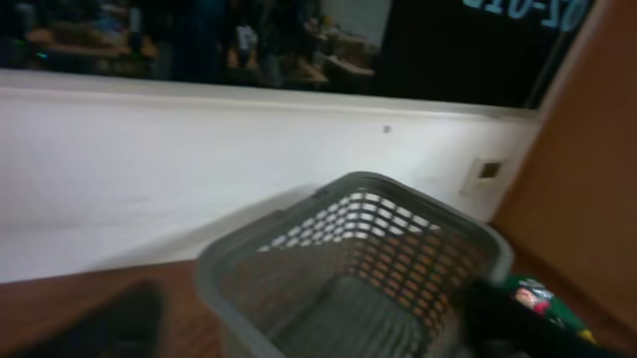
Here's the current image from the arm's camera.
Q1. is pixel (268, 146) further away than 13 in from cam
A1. yes

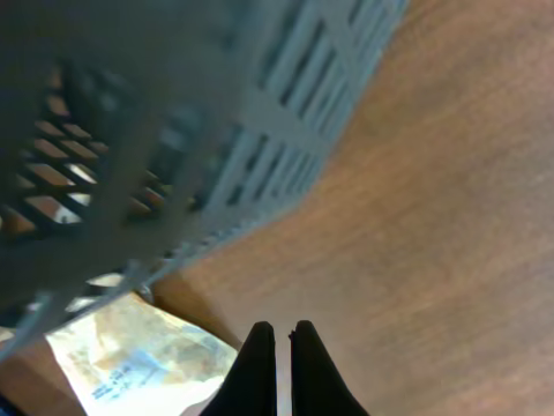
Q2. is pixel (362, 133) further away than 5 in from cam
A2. yes

